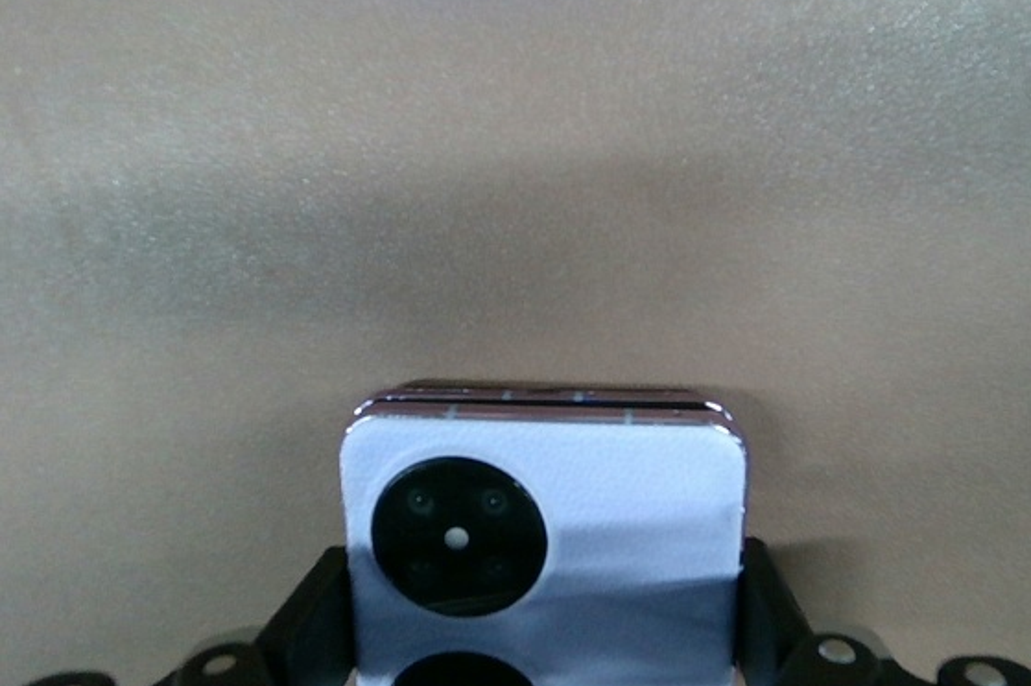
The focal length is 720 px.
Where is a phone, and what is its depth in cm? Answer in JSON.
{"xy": [546, 532], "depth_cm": 13.0}
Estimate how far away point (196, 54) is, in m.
0.133
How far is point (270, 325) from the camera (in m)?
0.143
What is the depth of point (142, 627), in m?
0.161
